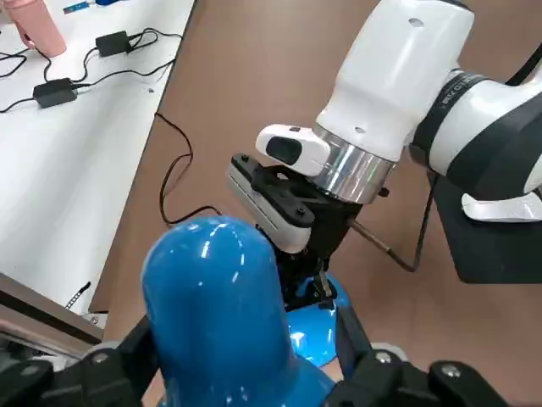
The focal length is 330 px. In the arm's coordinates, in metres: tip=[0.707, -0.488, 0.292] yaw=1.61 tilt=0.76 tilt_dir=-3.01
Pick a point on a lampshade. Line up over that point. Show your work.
Lampshade: at (216, 297)
Going straight down, the gripper lands at: (255, 314)
Error right in the picture ≈ -0.004 m
Error up in the picture ≈ -0.011 m, after correcting for the viewing angle (in raw pixels, the point is above the landing spot)
Picture right, in the arm's axes = (cos(yaw), sin(yaw)) = (cos(1.61), sin(1.61)) = (-0.039, 0.999)
Picture up, in the arm's axes = (-sin(yaw), cos(yaw)) = (-0.999, -0.039)
Move = error right * picture right + error up * picture up = -0.004 * (-0.039, 0.999) + (-0.011) * (-0.999, -0.039) = (0.011, -0.004) m
Target = tip + move = (0.707, -0.488) + (0.011, -0.004) = (0.718, -0.492) m
Distance to move = sqrt(0.011^2 + (-0.004)^2) = 0.012 m
Lined up before the move (within 0.02 m)? 0.012 < 0.02, so yes
